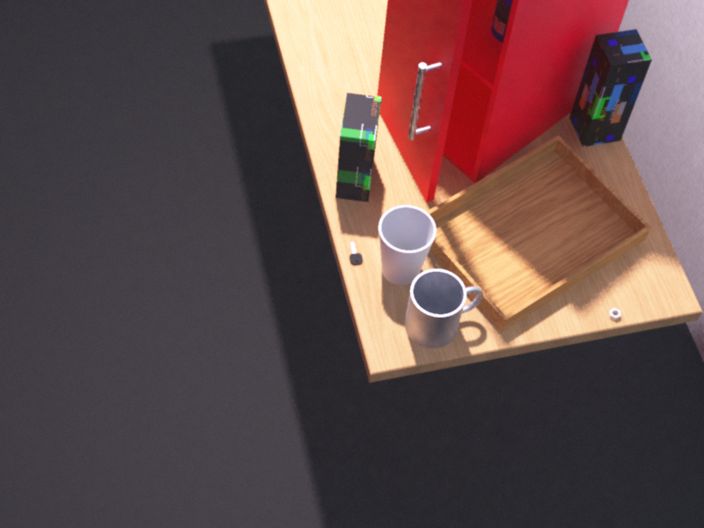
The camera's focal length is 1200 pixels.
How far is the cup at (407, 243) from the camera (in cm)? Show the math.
Physical span ≈ 12.6 cm
Edges: (407, 205), (407, 283)
Span in the image = 283 - 205 = 78 px
Depth = focal length · physical span / span in the image = 1200 · 12.6 / 78 = 193.8 cm
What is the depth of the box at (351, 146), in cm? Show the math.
Physical span ≈ 5.8 cm
Edges: (338, 145), (375, 149)
Span in the image = √((375 - 338)² + (149 - 145)²) = 37 px
Depth = focal length · physical span / span in the image = 1200 · 5.8 / 37 = 188.1 cm
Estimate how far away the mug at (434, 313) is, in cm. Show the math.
Physical span ≈ 12.1 cm
Edges: (418, 344), (455, 275)
Span in the image = √((455 - 418)² + (344 - 275)²) = 78 px
Depth = focal length · physical span / span in the image = 1200 · 12.1 / 78 = 186.2 cm
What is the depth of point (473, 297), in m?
1.881
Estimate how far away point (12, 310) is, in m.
2.672
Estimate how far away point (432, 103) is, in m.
1.822
